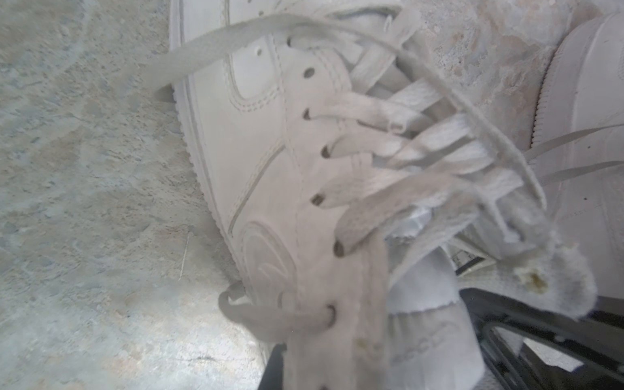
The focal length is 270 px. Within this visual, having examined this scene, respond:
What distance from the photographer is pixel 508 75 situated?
0.730ft

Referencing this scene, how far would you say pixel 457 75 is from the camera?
19.9 centimetres

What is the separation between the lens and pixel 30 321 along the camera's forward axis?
10.6 cm

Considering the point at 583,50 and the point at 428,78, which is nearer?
the point at 428,78

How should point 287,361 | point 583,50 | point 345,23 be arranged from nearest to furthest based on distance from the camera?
point 287,361, point 345,23, point 583,50

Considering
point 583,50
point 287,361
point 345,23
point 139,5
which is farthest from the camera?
point 583,50

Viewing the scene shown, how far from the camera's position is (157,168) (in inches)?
4.91

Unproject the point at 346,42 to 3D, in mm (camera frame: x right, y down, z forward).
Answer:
(11, -49, 94)

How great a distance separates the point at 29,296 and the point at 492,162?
17.9cm

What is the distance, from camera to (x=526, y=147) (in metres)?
0.236

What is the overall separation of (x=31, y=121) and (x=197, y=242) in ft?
0.268

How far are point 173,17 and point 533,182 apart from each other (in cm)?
15.4

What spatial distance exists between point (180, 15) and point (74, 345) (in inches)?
5.73

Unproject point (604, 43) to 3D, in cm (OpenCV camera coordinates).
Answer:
(26.5, -12.9, 26.7)

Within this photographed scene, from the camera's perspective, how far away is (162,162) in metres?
0.125

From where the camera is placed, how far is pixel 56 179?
0.109 m

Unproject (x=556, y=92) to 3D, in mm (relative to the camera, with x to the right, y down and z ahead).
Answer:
(204, -81, 242)

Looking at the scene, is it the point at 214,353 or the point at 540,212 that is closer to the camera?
the point at 540,212

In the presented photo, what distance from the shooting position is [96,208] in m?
0.115

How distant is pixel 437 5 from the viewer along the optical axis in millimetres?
189

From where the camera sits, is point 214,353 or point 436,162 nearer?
point 436,162

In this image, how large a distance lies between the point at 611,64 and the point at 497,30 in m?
0.152

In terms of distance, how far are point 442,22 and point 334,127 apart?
0.525ft
